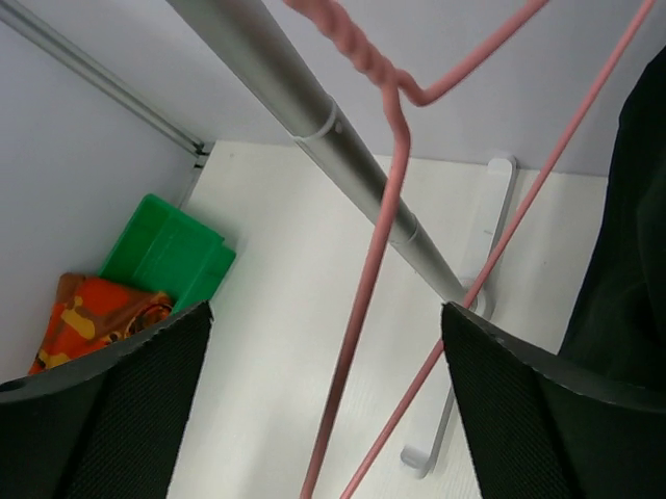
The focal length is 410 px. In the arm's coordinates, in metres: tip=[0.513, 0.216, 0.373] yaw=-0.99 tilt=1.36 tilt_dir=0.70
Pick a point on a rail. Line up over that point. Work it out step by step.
Rail: at (303, 104)
Going straight down, the gripper lands at: (478, 402)
Offset right in the picture ≈ 0.013 m, after correcting for the viewing angle (in raw pixels, the point is left of the landing spot)
Offset up in the picture ≈ 0.058 m
Picture right, in the arm's axes = (cos(yaw), sin(yaw)) = (cos(-0.99), sin(-0.99)) = (0.549, -0.836)
Picture up, in the arm's axes = (-sin(yaw), cos(yaw)) = (0.836, 0.549)
Move = offset right * picture right + offset up * picture up = 0.013 * (0.549, -0.836) + 0.058 * (0.836, 0.549) = (0.056, 0.021) m
New position = tip + move = (0.513, 0.216) + (0.056, 0.021) = (0.569, 0.237) m
Length of the move = sqrt(0.056^2 + 0.021^2) = 0.060 m
Lined up to begin with (within 0.02 m)? 0.060 >= 0.02, so no
